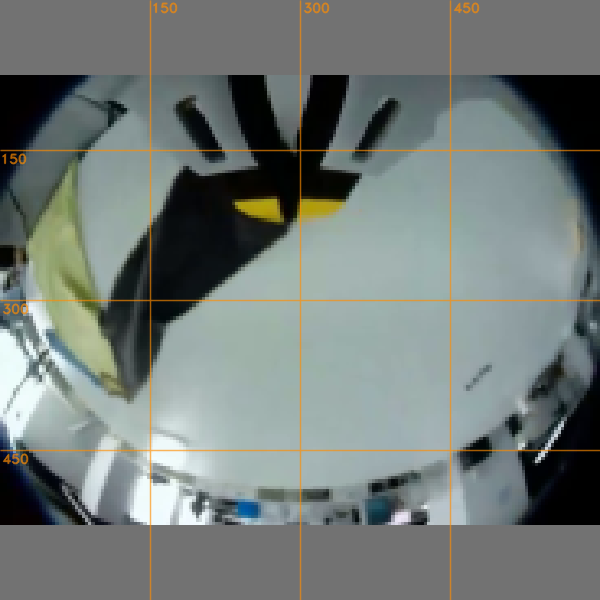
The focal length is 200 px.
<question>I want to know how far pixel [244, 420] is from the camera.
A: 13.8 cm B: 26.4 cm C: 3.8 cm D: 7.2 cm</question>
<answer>B</answer>
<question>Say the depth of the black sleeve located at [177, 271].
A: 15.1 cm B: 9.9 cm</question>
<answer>A</answer>
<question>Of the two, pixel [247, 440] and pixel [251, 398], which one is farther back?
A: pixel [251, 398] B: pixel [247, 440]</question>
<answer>B</answer>
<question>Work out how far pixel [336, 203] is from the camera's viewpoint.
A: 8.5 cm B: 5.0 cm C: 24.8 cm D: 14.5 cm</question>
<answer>A</answer>
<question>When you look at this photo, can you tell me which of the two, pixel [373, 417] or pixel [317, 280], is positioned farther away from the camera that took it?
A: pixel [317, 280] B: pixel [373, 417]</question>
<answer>B</answer>
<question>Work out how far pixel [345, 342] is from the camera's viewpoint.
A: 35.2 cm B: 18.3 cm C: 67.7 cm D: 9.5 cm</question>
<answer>B</answer>
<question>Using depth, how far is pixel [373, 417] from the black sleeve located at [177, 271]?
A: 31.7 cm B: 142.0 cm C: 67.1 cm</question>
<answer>A</answer>
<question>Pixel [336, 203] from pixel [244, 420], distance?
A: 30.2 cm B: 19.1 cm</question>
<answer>A</answer>
